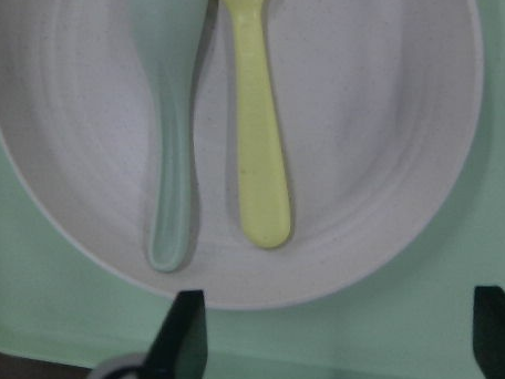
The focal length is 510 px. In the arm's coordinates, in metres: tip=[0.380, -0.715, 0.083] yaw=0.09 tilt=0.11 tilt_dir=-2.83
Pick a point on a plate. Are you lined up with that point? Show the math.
Plate: pixel (371, 20)
Going straight down, the gripper lands at: (343, 229)
Offset right in the picture ≈ 0.012 m
Offset up in the picture ≈ 0.091 m
Picture right, in the arm's axes = (cos(yaw), sin(yaw)) = (cos(0.09), sin(0.09)) = (0.996, 0.090)
Picture up, in the arm's axes = (-sin(yaw), cos(yaw)) = (-0.090, 0.996)
Move = offset right × picture right + offset up × picture up = 0.012 × (0.996, 0.090) + 0.091 × (-0.090, 0.996) = (0.004, 0.092) m
New position = tip + move = (0.380, -0.715) + (0.004, 0.092) = (0.384, -0.623) m
Distance to move = √(0.004² + 0.092²) = 0.092 m
Lined up (within 0.02 m)? 0.092 ≥ 0.02, so no
